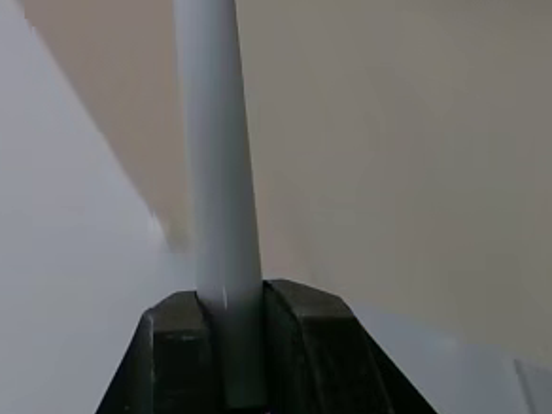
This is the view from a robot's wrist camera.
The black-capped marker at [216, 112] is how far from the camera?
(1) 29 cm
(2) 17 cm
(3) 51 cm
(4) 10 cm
4
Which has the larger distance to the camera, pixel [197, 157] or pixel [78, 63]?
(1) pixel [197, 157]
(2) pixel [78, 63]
2
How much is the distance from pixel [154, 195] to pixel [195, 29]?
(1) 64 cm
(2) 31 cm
1
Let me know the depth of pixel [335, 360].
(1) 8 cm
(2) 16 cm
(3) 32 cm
1
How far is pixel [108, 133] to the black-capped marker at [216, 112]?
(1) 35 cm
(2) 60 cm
2
